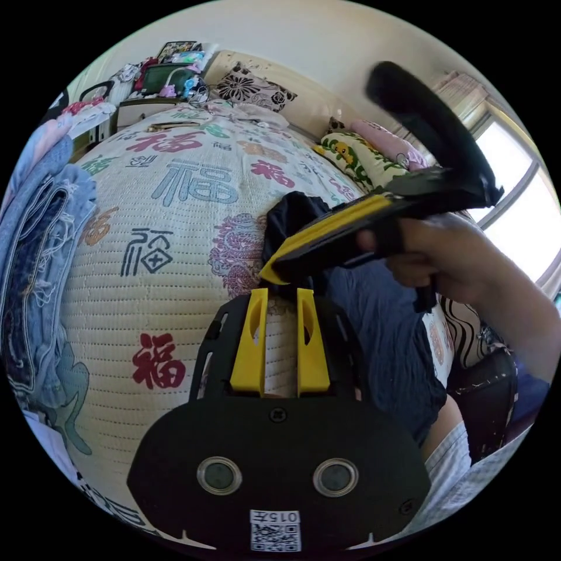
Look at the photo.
Prompt: How far into the scene is the spot at pixel x=203, y=241, counting from the camera (centimeters)?
Response: Approx. 19.5 cm

Prompt: Who's farther from the camera here, the spot at pixel x=190, y=293 or the spot at pixel x=347, y=281?
Response: The spot at pixel x=347, y=281

Prompt: Estimate the distance between the camera and the spot at pixel x=339, y=277. Report lengths in centimeters.
Response: Approx. 28.4 cm

Prompt: I'm trying to figure out if the spot at pixel x=218, y=228 or the spot at pixel x=203, y=167 is closer to the camera. Which?
Response: The spot at pixel x=218, y=228

Prompt: Kindly provide the distance between the spot at pixel x=230, y=276 and the spot at pixel x=203, y=167. Report lengths in centimeters.
Response: Approx. 28.4 cm

Prompt: depth from camera for the spot at pixel x=230, y=276
Report lengths in centimeters.
Response: Approx. 19.1 cm

